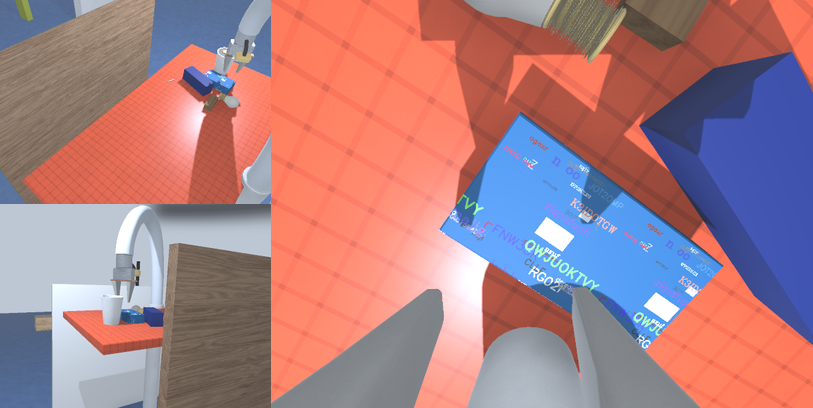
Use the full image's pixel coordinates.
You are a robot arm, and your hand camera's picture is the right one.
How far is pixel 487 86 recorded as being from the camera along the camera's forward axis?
16.9 cm

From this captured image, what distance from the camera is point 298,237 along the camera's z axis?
187mm

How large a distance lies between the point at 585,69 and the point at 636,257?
0.096 meters

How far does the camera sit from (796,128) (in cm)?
12.8

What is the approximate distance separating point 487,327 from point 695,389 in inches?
5.84

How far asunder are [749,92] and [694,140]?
25 millimetres

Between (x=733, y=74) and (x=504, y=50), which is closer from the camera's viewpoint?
(x=733, y=74)

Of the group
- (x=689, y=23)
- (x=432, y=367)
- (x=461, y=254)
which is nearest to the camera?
(x=689, y=23)

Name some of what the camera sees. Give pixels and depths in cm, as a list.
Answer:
- box (577, 233): 15.5 cm
- block (750, 173): 13.2 cm

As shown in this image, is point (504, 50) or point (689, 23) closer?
point (689, 23)

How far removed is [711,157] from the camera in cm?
13.0

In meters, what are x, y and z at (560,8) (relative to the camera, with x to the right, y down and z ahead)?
(0.007, -0.077, 0.133)

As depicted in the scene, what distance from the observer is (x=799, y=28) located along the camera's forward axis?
0.549ft

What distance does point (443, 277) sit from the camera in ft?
0.647

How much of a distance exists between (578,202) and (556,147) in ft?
0.088

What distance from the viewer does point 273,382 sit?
213mm

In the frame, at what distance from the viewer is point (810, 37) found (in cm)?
16.9

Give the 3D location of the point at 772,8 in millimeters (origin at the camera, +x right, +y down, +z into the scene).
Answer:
(113, -96, 164)
